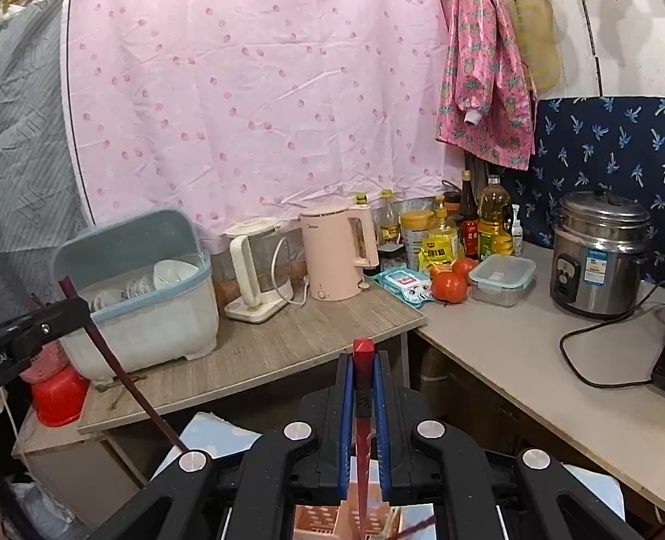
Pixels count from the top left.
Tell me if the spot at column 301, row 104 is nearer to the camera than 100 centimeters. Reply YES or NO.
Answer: YES
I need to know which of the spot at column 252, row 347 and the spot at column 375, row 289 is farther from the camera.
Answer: spot at column 375, row 289
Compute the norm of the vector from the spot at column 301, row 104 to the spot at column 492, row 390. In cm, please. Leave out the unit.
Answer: 90
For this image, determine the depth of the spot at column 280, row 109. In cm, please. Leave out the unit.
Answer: 85
